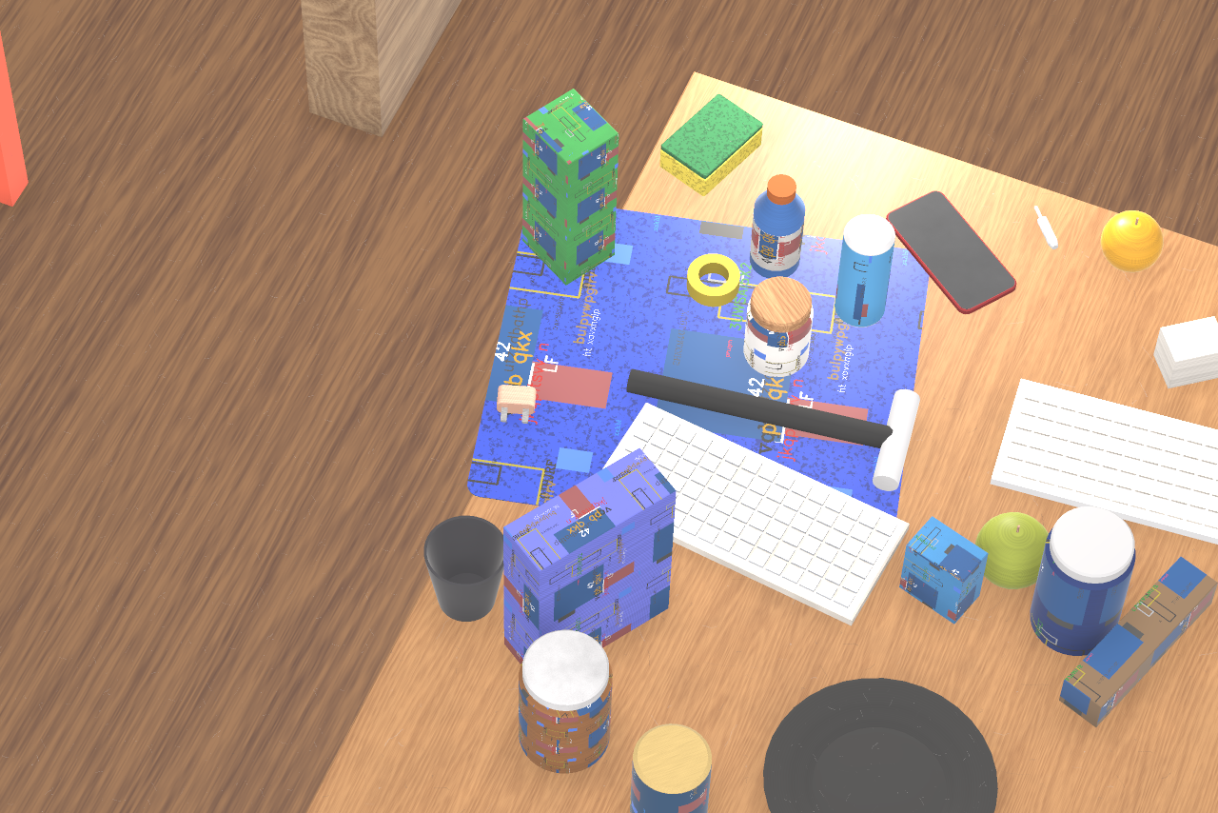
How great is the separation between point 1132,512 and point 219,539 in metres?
1.425

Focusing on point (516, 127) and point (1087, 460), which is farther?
point (516, 127)

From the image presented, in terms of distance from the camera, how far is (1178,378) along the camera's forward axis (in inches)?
145.23

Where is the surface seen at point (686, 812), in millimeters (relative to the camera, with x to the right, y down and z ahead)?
(73, 380, 3339)

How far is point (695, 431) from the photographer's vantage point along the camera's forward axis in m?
3.636

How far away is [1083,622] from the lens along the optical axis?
345.7 centimetres

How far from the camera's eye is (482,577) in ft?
11.642

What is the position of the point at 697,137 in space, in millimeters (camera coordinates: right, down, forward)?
(96, -289, 3828)

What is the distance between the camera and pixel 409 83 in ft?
16.368

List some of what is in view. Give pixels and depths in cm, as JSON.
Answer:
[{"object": "box", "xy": [943, 569], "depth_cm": 347.6}, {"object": "bottle", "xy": [777, 228], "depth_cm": 369.5}]

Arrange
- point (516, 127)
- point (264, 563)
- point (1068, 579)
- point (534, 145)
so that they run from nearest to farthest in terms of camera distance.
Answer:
1. point (1068, 579)
2. point (534, 145)
3. point (264, 563)
4. point (516, 127)

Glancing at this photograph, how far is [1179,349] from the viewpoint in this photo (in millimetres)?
3668

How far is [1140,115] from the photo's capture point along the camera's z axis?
500.6 centimetres

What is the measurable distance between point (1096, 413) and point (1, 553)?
157.3 centimetres

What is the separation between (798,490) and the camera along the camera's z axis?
3598 mm

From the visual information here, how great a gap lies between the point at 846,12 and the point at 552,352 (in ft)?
5.035

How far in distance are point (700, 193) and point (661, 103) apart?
1.191 metres

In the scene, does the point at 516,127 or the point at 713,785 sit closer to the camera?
the point at 713,785
